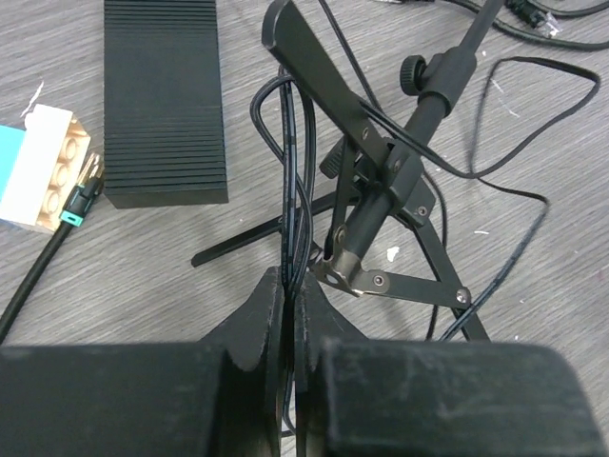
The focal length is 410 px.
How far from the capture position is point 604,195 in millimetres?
298

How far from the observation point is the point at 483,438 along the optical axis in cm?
3.0

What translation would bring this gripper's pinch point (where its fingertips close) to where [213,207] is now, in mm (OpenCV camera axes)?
(-49, -32, 100)

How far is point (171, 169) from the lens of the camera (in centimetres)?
22.2

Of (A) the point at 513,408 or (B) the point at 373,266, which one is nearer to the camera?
(A) the point at 513,408

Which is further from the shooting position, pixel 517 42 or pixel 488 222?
pixel 517 42

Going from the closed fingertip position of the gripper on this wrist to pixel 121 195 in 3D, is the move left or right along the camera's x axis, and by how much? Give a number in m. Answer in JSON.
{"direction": "left", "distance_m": 0.093}

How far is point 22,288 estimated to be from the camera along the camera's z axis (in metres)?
0.215

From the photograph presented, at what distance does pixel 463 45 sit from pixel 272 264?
0.161 meters

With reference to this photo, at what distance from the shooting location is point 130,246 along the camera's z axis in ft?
0.773

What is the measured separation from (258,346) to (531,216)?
265 mm

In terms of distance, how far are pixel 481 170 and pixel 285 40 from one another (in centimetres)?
22.1

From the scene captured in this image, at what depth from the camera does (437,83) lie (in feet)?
0.673

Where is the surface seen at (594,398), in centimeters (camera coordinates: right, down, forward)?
(18.5, 10.9, 26.4)

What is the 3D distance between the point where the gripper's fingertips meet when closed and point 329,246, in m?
0.024

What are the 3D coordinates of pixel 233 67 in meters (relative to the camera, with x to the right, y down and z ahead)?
(-0.047, -0.107, 0.270)

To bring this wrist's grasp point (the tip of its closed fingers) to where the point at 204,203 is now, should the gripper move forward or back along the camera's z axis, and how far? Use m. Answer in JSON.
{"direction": "forward", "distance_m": 0.095}

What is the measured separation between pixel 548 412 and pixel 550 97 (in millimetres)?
340

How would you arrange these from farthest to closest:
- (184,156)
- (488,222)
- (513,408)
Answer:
(488,222) > (184,156) > (513,408)

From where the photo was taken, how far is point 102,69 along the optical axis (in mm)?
255

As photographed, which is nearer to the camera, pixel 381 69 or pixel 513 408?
pixel 513 408

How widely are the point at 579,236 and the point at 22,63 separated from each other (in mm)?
383

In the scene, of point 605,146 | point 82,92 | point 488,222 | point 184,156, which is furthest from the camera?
point 605,146

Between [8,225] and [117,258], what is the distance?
6.4 centimetres

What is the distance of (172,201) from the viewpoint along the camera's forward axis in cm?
23.6

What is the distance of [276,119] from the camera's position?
10.53 inches

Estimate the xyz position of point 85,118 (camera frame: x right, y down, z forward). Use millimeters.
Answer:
(-134, -67, 247)
